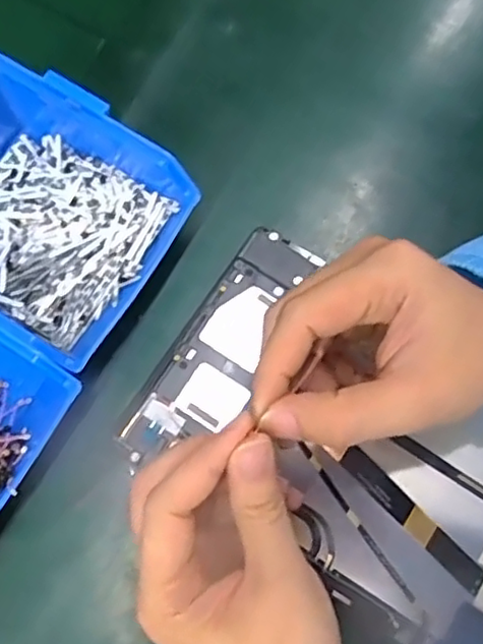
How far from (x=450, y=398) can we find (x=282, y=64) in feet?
0.909

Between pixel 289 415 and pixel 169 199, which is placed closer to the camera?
pixel 289 415

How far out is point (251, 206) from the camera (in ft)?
1.320

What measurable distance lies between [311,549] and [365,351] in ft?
0.363

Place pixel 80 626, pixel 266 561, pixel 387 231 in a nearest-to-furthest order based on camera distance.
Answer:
pixel 266 561 < pixel 80 626 < pixel 387 231

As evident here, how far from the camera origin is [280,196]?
40.6cm

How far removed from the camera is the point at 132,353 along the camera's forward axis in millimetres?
391

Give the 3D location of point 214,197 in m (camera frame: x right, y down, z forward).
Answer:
(-0.017, -0.076, 0.399)

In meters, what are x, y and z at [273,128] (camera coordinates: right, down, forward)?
(0.020, -0.125, 0.423)

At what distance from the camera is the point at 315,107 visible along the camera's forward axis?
427 mm

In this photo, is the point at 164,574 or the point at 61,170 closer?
the point at 164,574

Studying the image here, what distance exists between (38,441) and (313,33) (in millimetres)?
317

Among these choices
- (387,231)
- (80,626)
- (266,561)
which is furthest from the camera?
(387,231)

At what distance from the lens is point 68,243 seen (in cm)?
37.2

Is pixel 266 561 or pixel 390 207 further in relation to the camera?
pixel 390 207

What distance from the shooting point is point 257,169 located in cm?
41.0

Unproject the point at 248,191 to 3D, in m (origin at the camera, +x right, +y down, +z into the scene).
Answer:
(0.004, -0.081, 0.403)

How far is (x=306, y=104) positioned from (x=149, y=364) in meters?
0.199

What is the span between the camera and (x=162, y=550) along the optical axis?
24.9 cm

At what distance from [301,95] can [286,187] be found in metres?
0.070

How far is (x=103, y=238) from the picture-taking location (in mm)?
370

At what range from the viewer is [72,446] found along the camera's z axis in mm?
381

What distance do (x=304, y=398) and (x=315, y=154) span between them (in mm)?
216
